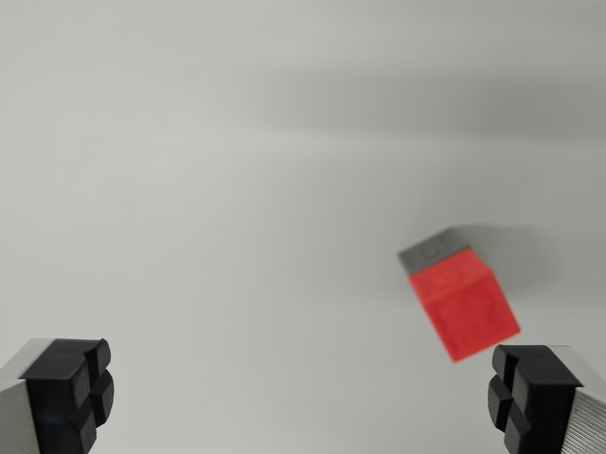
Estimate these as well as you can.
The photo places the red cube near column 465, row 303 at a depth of 344 mm.
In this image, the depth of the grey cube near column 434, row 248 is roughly 421 mm.
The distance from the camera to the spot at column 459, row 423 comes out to 491 mm.
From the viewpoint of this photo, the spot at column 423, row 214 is 437 mm away.
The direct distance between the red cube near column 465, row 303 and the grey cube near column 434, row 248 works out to 85 mm.
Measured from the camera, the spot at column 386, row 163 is 426 mm away.
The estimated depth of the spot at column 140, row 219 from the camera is 444 mm.
